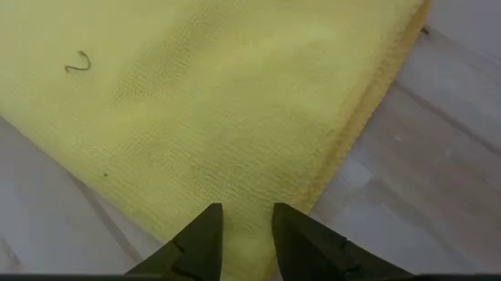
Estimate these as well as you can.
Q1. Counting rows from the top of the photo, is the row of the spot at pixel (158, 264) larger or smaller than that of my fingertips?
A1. larger

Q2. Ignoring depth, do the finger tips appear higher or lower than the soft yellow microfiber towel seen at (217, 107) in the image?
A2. lower

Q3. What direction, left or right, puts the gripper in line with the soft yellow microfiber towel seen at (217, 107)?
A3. left

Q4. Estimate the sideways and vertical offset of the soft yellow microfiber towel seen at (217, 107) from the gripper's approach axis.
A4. left by 1.1 cm, up by 3.5 cm

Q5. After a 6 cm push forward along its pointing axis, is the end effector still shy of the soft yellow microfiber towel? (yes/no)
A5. no

